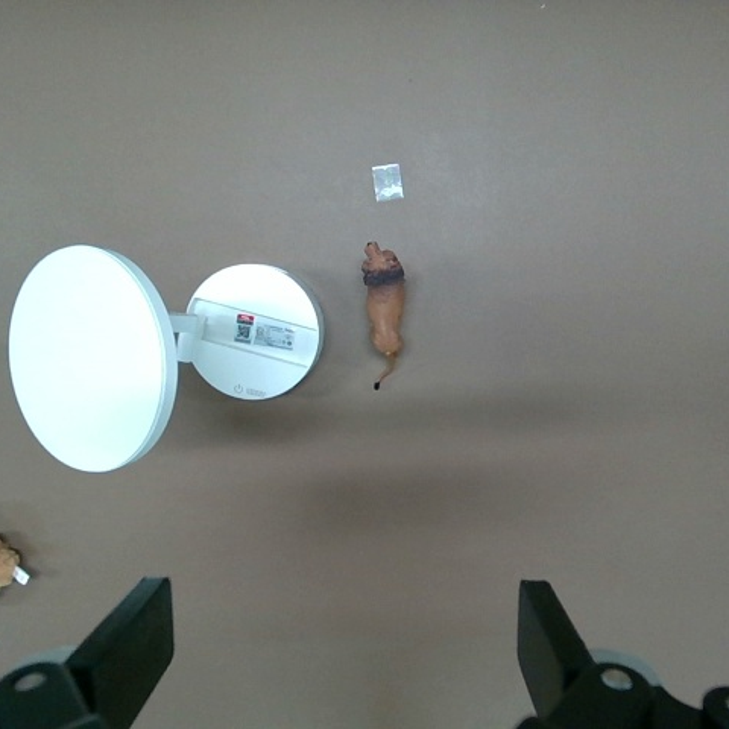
**Question:** With respect to the gripper, is the white round-based stand at (94, 350) located on the left or on the right? Reply in plain English.
**Answer:** In the photo, the white round-based stand at (94, 350) is found to the left of the gripper.

**Question:** How far must I push the gripper forward so the fingertips line up with the white round-based stand at (94, 350)? Roughly is fine. Reply in plain English.
**Answer:** Measured along the approach axis, the fingertips are short of the white round-based stand at (94, 350) by 14 cm.

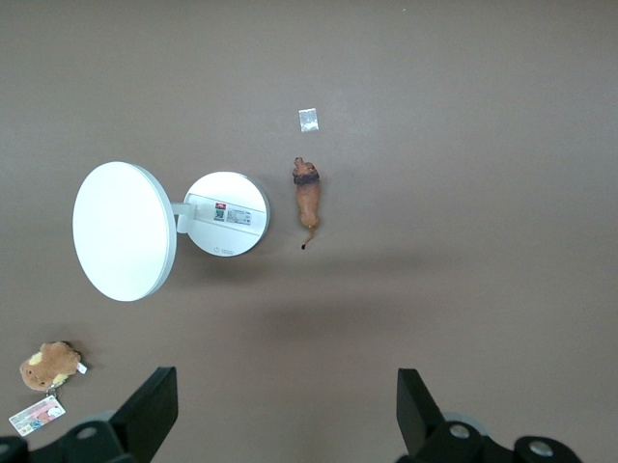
**Question:** With respect to the gripper, is the white round-based stand at (126, 229) located on the left or on the right? Reply in plain English.
**Answer:** In the photo, the white round-based stand at (126, 229) is found to the left of the gripper.

**Question:** How far must I push the gripper forward so the fingertips line up with the white round-based stand at (126, 229)? Roughly is fine. Reply in plain English.
**Answer:** Measured along the approach axis, the fingertips are short of the white round-based stand at (126, 229) by 15 cm.

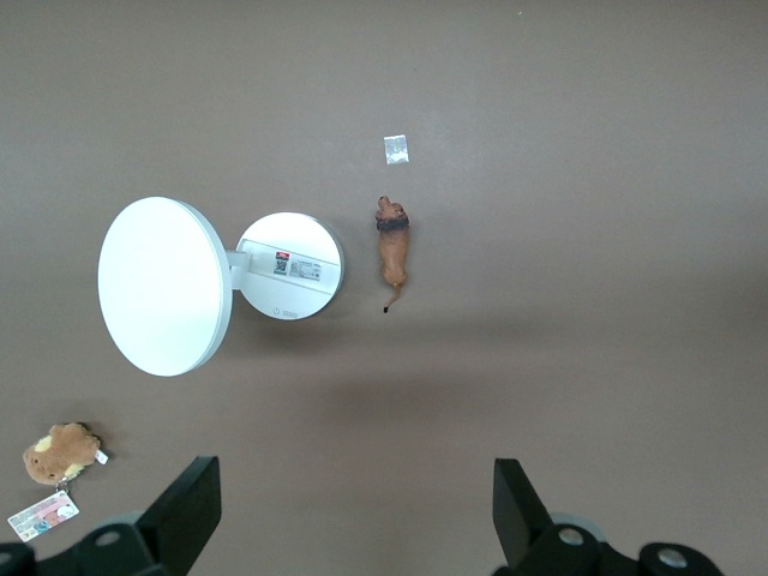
**Question:** With respect to the gripper, is the white round-based stand at (169, 276) located on the left or on the right? Reply in plain English.
**Answer:** In the photo, the white round-based stand at (169, 276) is found to the left of the gripper.

**Question:** How far must I push the gripper forward so the fingertips line up with the white round-based stand at (169, 276)? Roughly is fine. Reply in plain English.
**Answer:** Measured along the approach axis, the fingertips are short of the white round-based stand at (169, 276) by 14 cm.

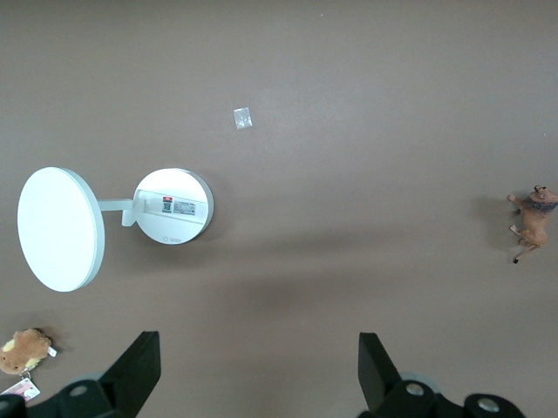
**Question:** With respect to the gripper, is the white round-based stand at (61, 228) located on the left or on the right? Reply in plain English.
**Answer:** In the photo, the white round-based stand at (61, 228) is found to the left of the gripper.

**Question:** How far must I push the gripper forward so the fingertips line up with the white round-based stand at (61, 228)? Roughly is fine. Reply in plain English.
**Answer:** Measured along the approach axis, the fingertips are short of the white round-based stand at (61, 228) by 15 cm.

